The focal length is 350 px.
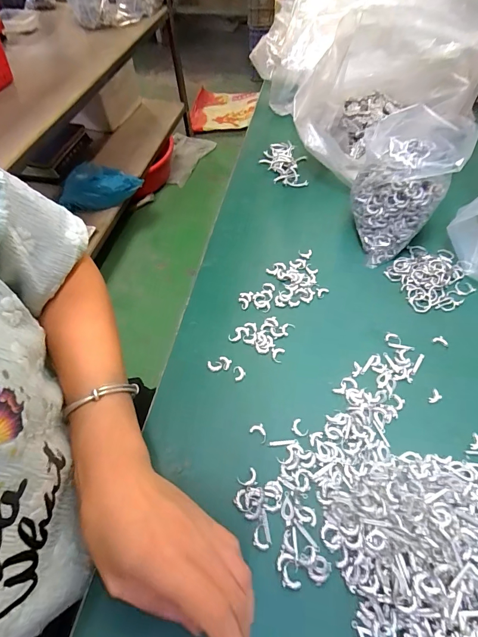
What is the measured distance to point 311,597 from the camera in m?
0.254

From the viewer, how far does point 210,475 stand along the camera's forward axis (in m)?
0.292

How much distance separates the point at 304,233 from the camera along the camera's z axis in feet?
1.396

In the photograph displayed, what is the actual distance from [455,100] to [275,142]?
9.19 inches

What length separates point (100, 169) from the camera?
3.934 ft

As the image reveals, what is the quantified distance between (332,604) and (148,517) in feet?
0.456

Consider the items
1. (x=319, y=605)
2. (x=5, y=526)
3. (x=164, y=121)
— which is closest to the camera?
(x=5, y=526)

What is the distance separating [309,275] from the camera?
1.287ft

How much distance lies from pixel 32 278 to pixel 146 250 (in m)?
1.157

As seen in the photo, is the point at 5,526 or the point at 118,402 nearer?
the point at 5,526

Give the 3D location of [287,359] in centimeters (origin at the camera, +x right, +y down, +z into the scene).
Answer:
(4.6, 3.8, 34.5)

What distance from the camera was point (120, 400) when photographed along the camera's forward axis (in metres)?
0.287

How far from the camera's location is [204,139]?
1677mm

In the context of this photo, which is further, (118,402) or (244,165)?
(244,165)

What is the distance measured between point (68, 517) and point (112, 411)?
76mm

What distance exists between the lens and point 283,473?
0.959ft

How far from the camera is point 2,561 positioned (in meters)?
0.192

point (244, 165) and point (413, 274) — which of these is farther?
point (244, 165)

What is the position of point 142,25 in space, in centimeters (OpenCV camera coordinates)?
(-35.5, -107.5, 117.1)

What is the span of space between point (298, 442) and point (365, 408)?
6.7 centimetres

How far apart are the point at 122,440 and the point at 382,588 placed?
0.203m

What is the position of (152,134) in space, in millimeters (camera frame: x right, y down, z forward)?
(-394, -843, 1508)

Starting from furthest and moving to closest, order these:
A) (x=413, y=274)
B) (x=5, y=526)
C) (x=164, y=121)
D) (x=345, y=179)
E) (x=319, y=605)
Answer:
1. (x=164, y=121)
2. (x=345, y=179)
3. (x=413, y=274)
4. (x=319, y=605)
5. (x=5, y=526)
